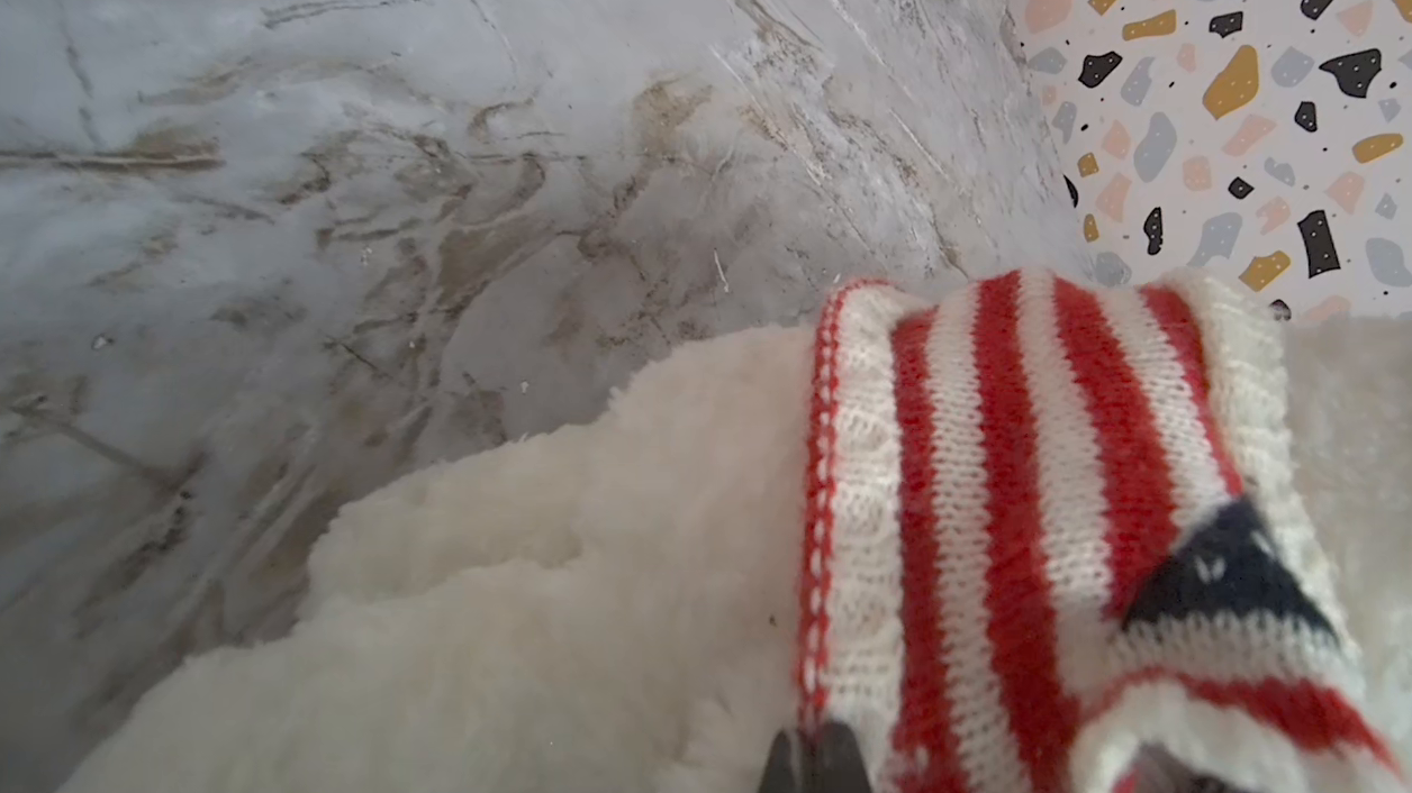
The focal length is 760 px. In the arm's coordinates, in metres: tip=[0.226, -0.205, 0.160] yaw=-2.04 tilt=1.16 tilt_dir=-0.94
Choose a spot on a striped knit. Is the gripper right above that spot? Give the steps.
Striped knit: pixel (1083, 659)
Going straight down, the gripper lands at: (803, 785)
Offset right in the picture ~ 0.014 m
Offset up in the picture ~ 0.013 m
Picture right, in the arm's axes = (cos(yaw), sin(yaw)) = (cos(-2.04), sin(-2.04)) = (-0.452, -0.892)
Picture up, in the arm's axes = (-sin(yaw), cos(yaw)) = (0.892, -0.452)
Move = offset right * picture right + offset up * picture up = 0.014 * (-0.452, -0.892) + 0.013 * (0.892, -0.452) = (0.005, -0.018) m
New position = tip + move = (0.226, -0.205) + (0.005, -0.018) = (0.231, -0.223) m
Distance to move = sqrt(0.005**2 + (-0.018)**2) = 0.019 m
Lined up (within 0.02 m)? 0.019 < 0.02, so yes
